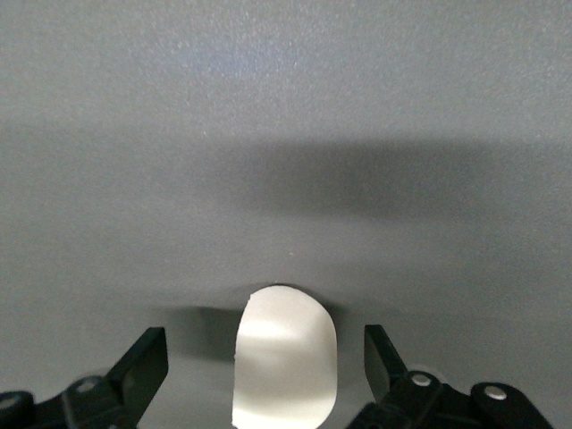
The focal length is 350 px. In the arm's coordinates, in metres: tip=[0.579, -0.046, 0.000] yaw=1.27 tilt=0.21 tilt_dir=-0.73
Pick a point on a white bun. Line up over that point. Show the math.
White bun: at (283, 357)
Where the gripper would land: (267, 349)
Gap right in the image ≈ 0.011 m
Gap up in the image ≈ 0.015 m, ignoring height (the point only appears below the landing spot because of the viewpoint)
Image right, in the arm's axes = (cos(yaw), sin(yaw)) = (cos(1.27), sin(1.27)) = (0.296, 0.955)
Image up, in the arm's axes = (-sin(yaw), cos(yaw)) = (-0.955, 0.296)
Move = gap right × image right + gap up × image up = 0.011 × (0.296, 0.955) + 0.015 × (-0.955, 0.296) = (-0.011, 0.015) m
Target = tip + move = (0.579, -0.046) + (-0.011, 0.015) = (0.568, -0.031) m
Distance to move = √((-0.011)² + 0.015²) = 0.019 m
Already lined up (within 0.02 m)? 0.019 < 0.02, so yes
